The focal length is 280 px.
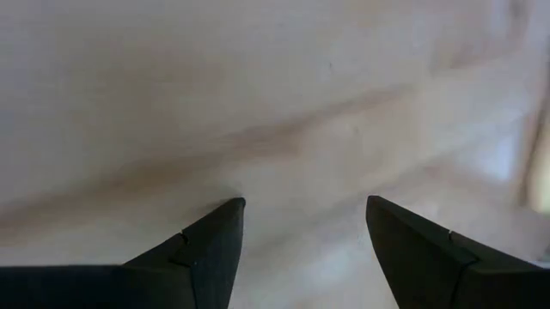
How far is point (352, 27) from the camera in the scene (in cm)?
11.1

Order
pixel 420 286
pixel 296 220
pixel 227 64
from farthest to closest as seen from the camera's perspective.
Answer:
1. pixel 296 220
2. pixel 227 64
3. pixel 420 286

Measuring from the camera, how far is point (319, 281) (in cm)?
14.2

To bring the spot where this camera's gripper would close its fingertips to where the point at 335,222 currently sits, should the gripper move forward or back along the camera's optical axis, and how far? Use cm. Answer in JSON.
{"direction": "forward", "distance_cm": 2.6}

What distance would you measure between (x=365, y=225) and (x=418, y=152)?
0.160ft

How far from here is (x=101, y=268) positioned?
0.117 feet

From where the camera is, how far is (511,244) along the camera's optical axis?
23.6 cm

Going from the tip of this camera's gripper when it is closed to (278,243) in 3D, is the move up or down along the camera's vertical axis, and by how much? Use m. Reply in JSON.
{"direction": "down", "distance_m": 0.019}

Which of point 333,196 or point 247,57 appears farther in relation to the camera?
point 333,196

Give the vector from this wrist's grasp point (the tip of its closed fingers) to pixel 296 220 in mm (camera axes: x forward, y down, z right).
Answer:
(15, 9, -1)

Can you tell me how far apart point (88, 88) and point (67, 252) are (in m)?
0.052

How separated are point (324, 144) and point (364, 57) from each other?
1.60 inches

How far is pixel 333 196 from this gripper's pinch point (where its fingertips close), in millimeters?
27

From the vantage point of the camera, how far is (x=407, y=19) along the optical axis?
12.1 centimetres

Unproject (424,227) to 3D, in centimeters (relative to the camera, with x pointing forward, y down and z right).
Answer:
(7.7, 1.9, 4.1)

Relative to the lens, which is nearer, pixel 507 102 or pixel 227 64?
pixel 227 64

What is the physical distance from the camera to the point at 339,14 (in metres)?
0.107

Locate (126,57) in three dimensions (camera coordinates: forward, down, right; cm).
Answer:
(8.0, -2.9, -4.4)

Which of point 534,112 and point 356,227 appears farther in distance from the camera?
point 534,112

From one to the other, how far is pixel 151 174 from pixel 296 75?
63 mm

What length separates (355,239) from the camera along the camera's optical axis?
14.6 centimetres

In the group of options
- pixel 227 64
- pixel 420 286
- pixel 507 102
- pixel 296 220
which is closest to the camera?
pixel 420 286

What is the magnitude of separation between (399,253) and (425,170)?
3.58 inches

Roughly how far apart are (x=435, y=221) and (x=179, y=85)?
6.65 inches

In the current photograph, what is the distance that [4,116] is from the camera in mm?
72

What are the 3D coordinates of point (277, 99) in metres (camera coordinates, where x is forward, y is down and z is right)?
(0.105, -0.022, 0.000)

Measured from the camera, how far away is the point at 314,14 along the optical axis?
0.334 ft
